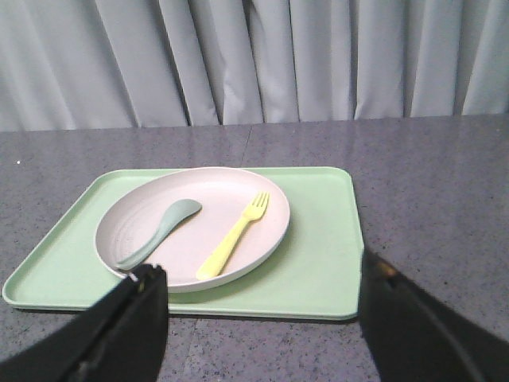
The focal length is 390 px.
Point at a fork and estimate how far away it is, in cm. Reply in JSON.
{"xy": [211, 268], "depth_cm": 41.6}
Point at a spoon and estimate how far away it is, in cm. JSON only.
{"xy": [183, 208], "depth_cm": 49.9}
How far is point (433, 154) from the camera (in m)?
0.606
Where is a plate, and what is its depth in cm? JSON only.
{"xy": [223, 190], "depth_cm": 54.2}
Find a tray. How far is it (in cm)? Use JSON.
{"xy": [310, 278], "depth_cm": 40.0}
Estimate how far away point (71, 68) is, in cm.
75.6
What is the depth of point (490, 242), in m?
0.429
